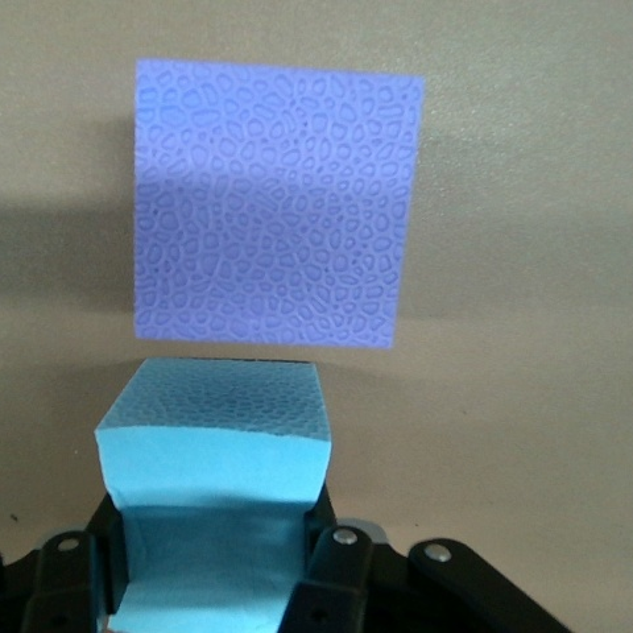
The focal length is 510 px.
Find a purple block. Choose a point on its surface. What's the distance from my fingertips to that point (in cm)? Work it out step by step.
Where the fingertips would meet: pixel (221, 504), depth ≈ 16.4 cm
Purple block: pixel (273, 172), depth ≈ 10.2 cm
Forward = object depth − fingertip depth = 10.2 − 16.4 = -6.2 cm
Right of the fingertips ≈ 1.4 cm
Down from the fingertips ≈ -8.9 cm
Total distance = √(forward² + right² + down²) = √((-6.2)² + 1.4² + (-8.9)²) = 10.9 cm
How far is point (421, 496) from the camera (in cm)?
19.5
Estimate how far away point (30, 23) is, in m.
0.15
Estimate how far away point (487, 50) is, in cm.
15.6
